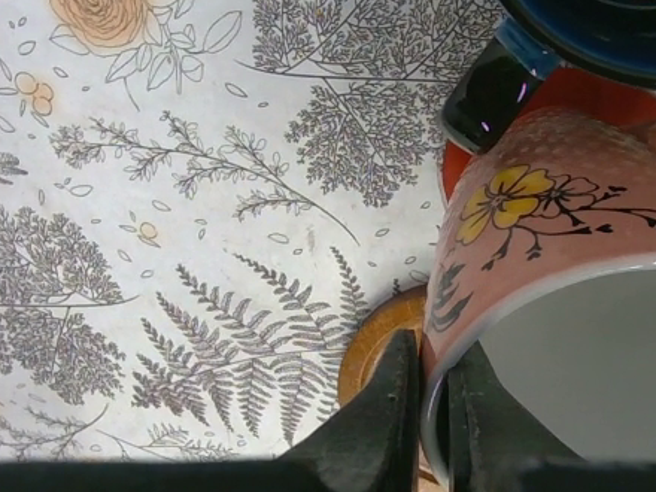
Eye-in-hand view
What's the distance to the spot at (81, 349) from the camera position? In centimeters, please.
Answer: 33 cm.
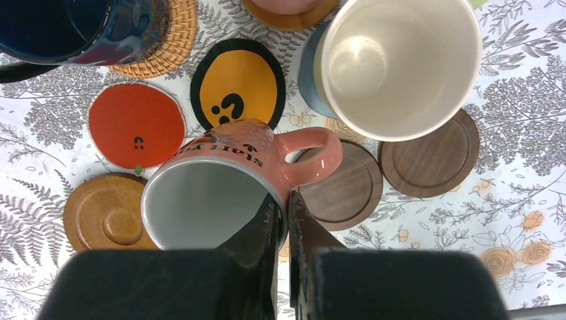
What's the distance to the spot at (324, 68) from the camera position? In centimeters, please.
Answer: 15 cm.
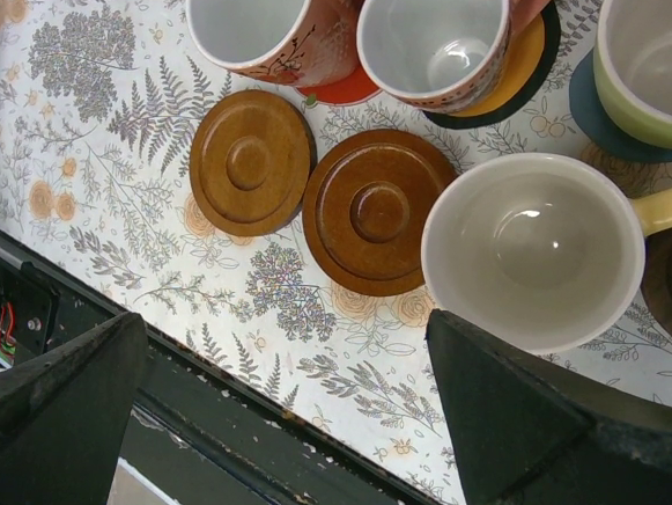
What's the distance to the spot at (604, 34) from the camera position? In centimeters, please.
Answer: 19 cm.
